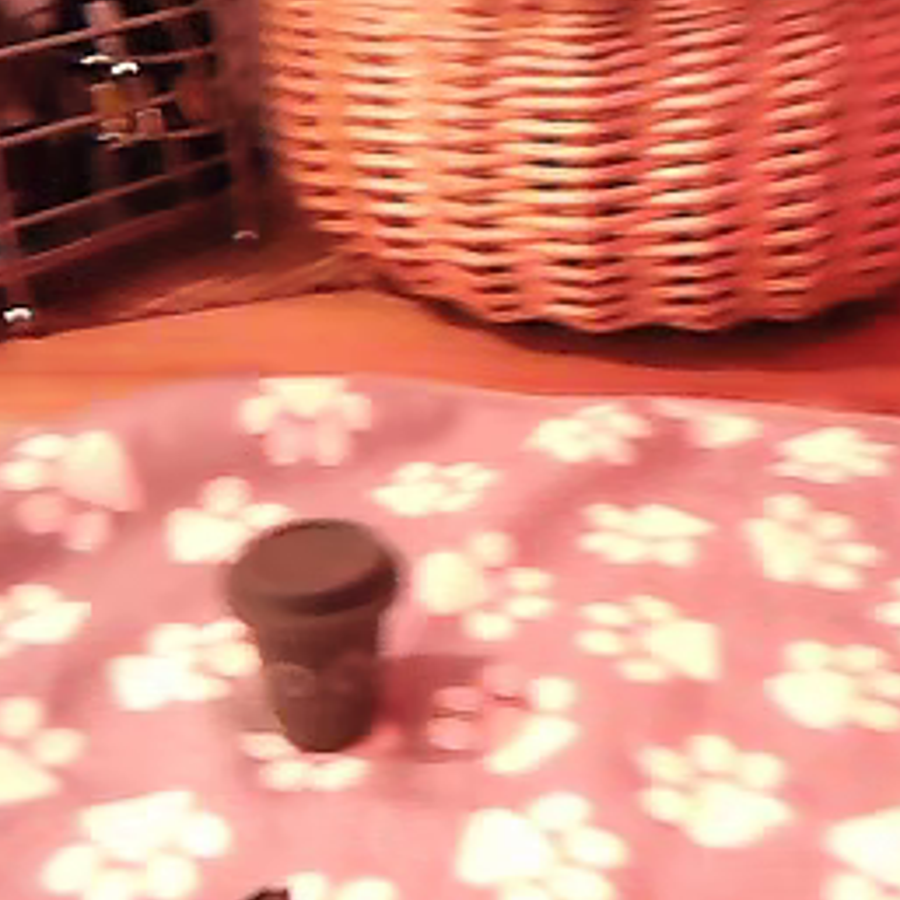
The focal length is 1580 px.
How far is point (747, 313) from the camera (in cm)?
46.9
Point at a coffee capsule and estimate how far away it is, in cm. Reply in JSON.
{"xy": [313, 625], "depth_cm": 30.2}
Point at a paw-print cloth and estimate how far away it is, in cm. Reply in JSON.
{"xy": [821, 782], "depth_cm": 32.1}
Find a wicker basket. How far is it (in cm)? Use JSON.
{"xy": [628, 61], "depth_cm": 41.7}
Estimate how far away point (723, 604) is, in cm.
37.1
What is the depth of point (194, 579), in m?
0.378
